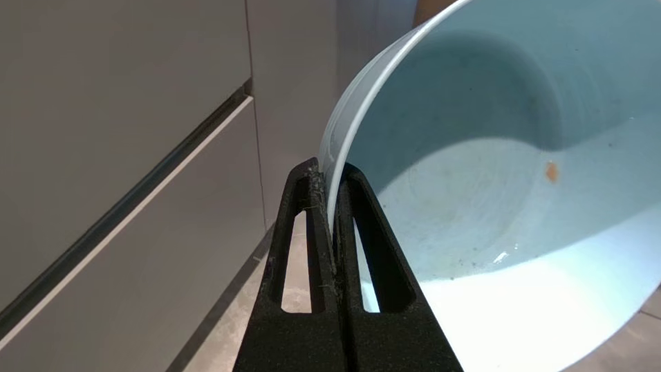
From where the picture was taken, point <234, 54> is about 54.9 centimetres away.
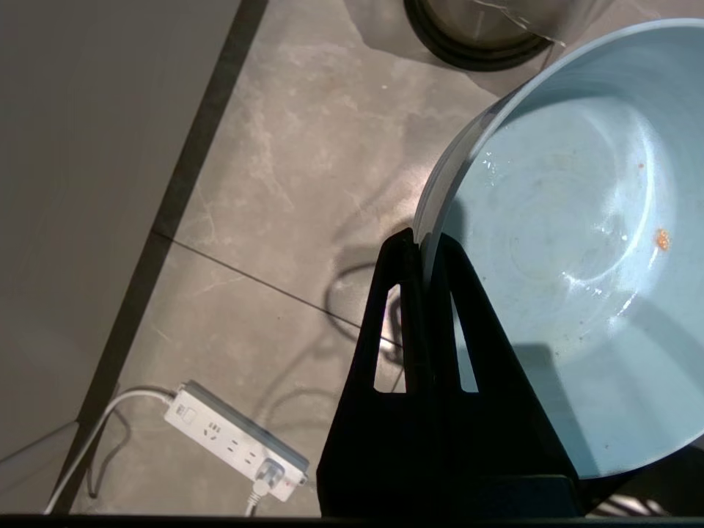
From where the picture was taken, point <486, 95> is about 62.4 centimetres away.
